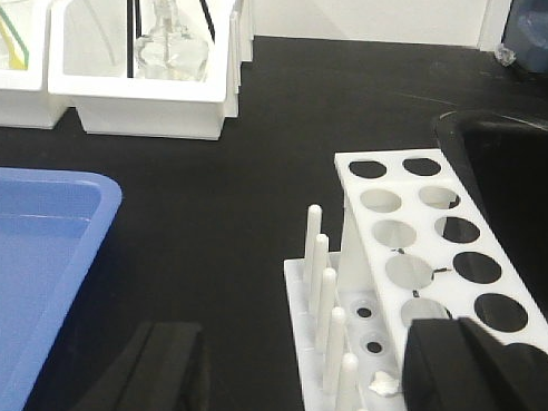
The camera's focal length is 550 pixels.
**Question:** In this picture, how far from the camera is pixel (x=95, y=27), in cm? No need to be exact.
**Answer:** 56

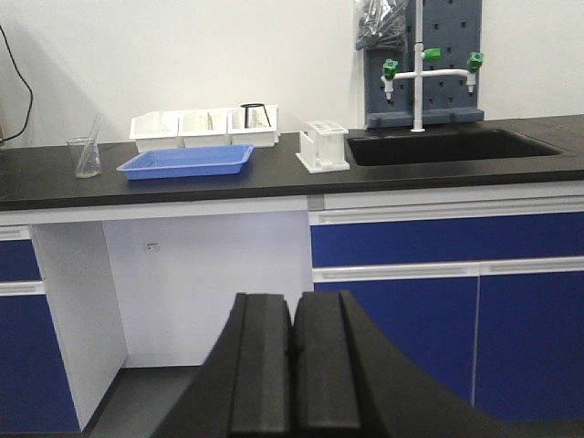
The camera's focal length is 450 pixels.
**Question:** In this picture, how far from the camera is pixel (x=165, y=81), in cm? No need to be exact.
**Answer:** 166

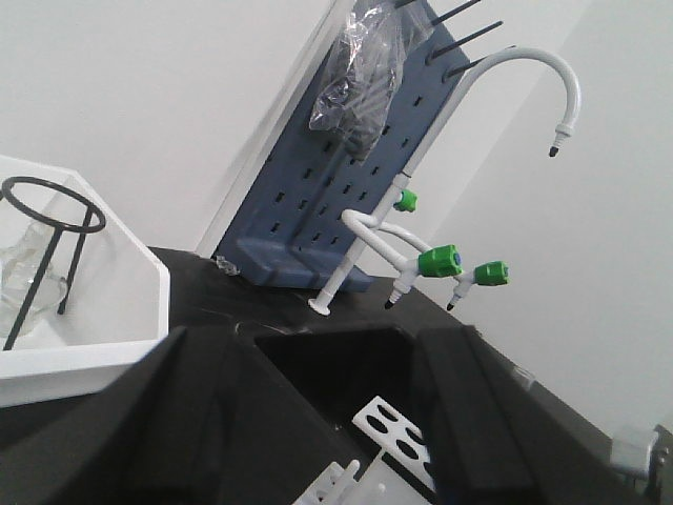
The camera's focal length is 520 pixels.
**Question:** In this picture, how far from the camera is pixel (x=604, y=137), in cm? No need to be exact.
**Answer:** 133

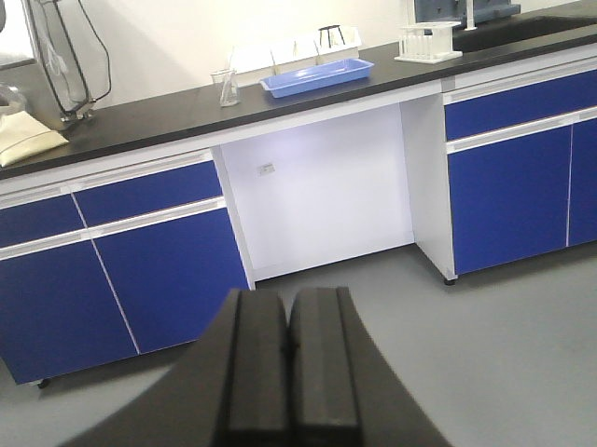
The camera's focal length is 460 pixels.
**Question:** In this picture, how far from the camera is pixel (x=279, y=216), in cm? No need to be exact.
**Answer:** 172

